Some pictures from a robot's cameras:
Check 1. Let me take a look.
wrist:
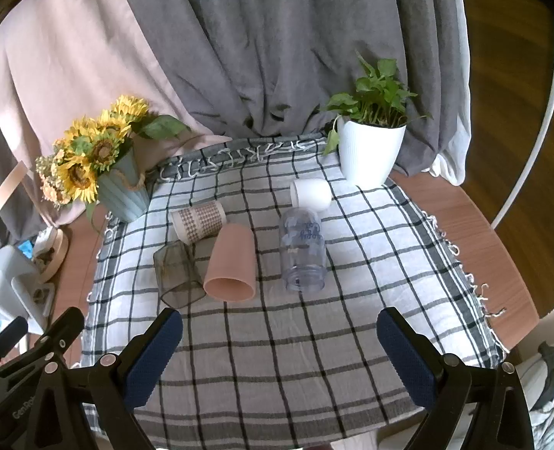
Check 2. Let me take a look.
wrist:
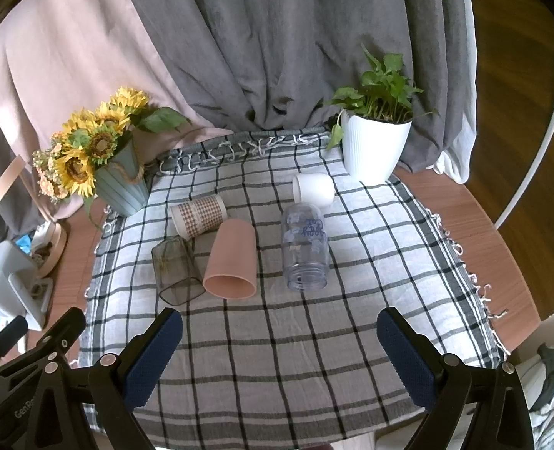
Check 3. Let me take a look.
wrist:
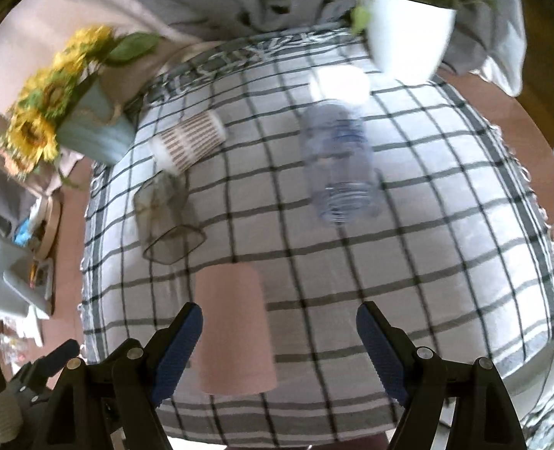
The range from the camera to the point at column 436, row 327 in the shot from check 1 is 10.7 inches.
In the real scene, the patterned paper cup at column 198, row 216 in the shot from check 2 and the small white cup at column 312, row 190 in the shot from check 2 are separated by 7.7 inches, point to point.
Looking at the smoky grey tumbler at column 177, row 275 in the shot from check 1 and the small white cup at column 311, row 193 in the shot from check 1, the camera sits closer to the smoky grey tumbler.
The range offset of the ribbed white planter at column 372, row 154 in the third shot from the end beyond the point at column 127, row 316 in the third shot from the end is 3.0 inches.
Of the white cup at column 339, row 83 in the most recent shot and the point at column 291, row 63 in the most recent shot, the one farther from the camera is the point at column 291, row 63 in the most recent shot.
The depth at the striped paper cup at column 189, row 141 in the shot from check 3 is 10.6 inches.
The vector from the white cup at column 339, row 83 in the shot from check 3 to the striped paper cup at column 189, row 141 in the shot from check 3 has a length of 7.6 inches.
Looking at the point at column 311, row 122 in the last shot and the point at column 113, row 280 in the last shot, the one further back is the point at column 113, row 280 in the last shot.
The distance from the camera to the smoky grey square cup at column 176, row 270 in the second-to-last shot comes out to 12.4 inches.
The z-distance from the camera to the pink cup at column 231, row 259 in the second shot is 12.1 inches.
